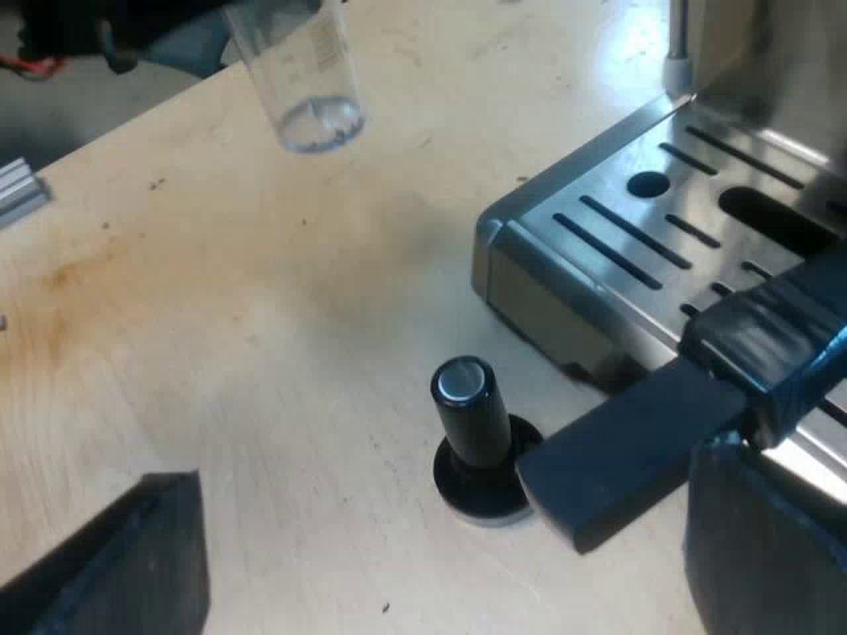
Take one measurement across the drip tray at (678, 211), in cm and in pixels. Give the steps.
Real size: about 13.8 cm
Edge pixels: (516, 328), (775, 146)
Size in the image = sqrt((775 - 516)^2 + (328 - 146)^2) = 317 px
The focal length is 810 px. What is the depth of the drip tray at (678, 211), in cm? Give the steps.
Depth = focal length * real size / size in the image = 810 * 13.8 / 317 = 35.3 cm
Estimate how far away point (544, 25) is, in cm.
57.5
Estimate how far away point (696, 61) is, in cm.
36.2
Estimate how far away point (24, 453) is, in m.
0.427
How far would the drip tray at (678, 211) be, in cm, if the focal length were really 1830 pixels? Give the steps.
Depth = focal length * real size / size in the image = 1830 * 13.8 / 317 = 79.7 cm
